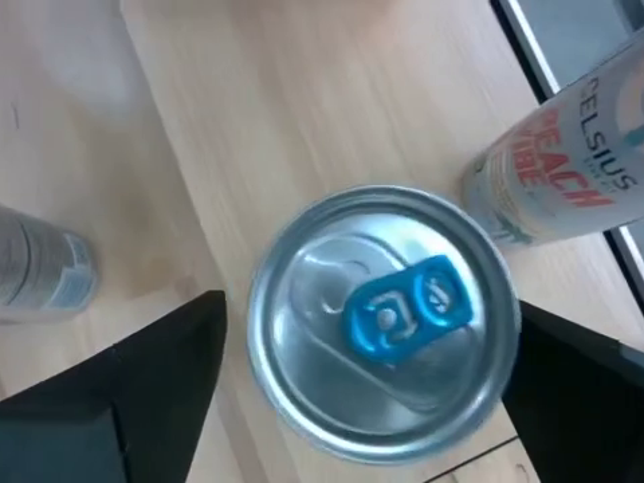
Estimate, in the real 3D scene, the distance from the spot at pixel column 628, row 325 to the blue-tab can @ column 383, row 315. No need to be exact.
Estimated: 21 cm.
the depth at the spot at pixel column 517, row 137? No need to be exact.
The depth is 18 cm.
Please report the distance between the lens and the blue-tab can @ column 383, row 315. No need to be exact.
Approximately 8 cm.
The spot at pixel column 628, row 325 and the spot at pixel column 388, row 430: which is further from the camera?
The spot at pixel column 628, row 325 lies farther out.
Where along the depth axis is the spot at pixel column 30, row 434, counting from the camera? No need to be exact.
It's 4 cm away.
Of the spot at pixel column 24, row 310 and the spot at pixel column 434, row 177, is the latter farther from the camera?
Yep
